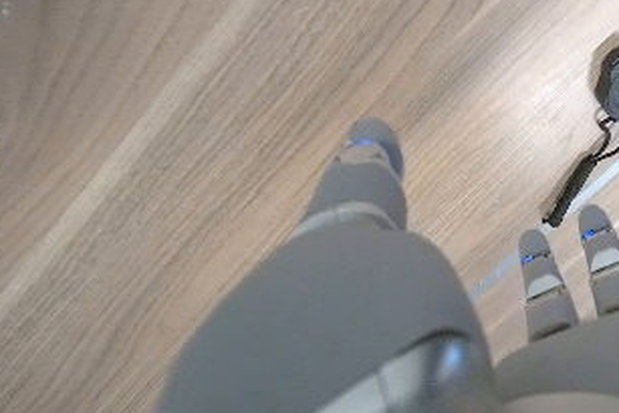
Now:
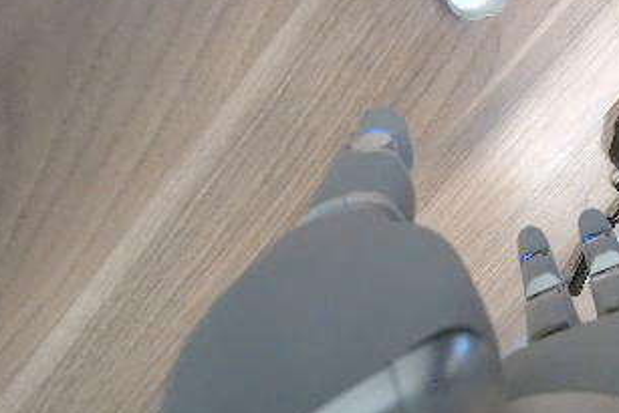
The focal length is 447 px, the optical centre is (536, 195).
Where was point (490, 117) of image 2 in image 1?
[482, 42]
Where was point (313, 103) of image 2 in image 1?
[316, 9]
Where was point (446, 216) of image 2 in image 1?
[435, 135]
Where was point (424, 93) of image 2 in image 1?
[420, 11]
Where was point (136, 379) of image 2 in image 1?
[150, 251]
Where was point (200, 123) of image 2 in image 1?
[213, 16]
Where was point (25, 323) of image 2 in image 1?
[55, 185]
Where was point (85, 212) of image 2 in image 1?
[109, 88]
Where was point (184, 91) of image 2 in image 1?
out of view
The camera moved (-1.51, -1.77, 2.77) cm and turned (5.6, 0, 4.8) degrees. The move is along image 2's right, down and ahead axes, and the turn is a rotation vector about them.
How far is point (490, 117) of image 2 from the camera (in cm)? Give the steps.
Same point in image 1: (482, 42)
Lens distortion: small, but non-square pixels can throw off triangulation
Depth by eye: about 30.0 cm
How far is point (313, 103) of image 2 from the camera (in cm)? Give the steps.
Same point in image 1: (316, 9)
Lens distortion: small, but non-square pixels can throw off triangulation
Depth by eye: about 23.8 cm
